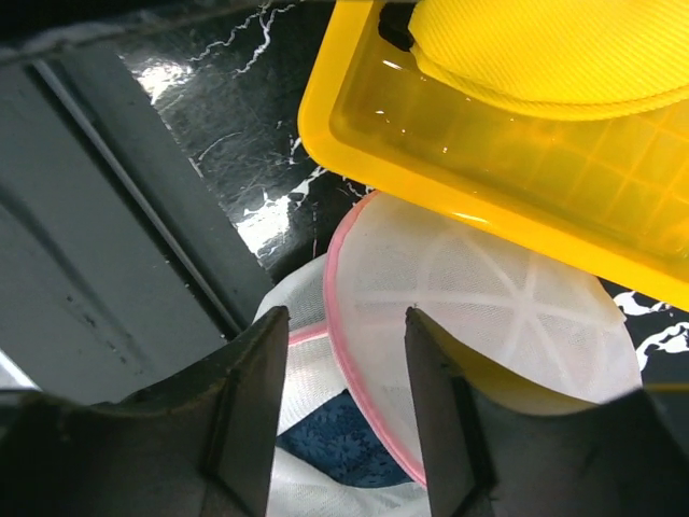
[request] What's the z-distance of pixel x=458, y=442 from the camera (inches)?
[reply] 3.1 inches
[request] how far is pixel x=526, y=362 from pixel x=435, y=113 in real life
Report lengths in inches.
[reply] 5.1 inches
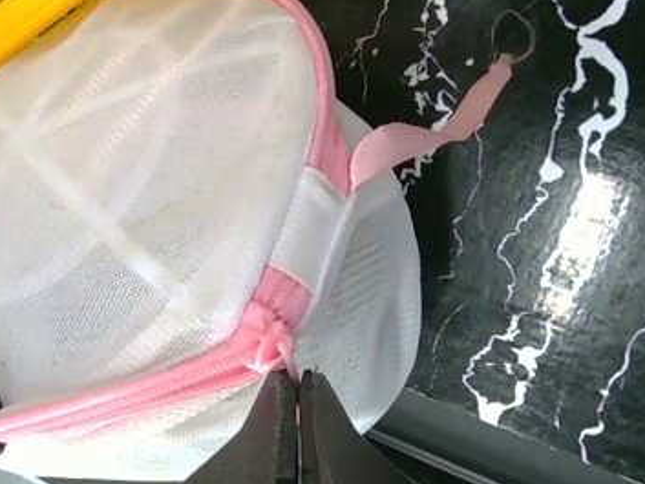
[request] What's the z-distance of pixel x=585, y=209 from the camera (inches)?
[reply] 9.1 inches
[request] how far is pixel x=13, y=311 from pixel x=585, y=209 in real life
Report lengths in inches.
[reply] 6.8 inches
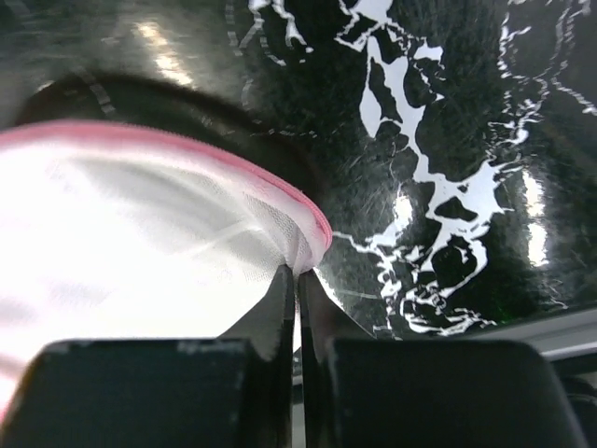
[request] What's the z-distance of pixel x=156, y=189 from the camera (inches)?
[reply] 5.0 inches
[request] how far is pixel x=550, y=135 from pixel x=534, y=30 in real life
Report lengths in inches.
[reply] 1.4 inches
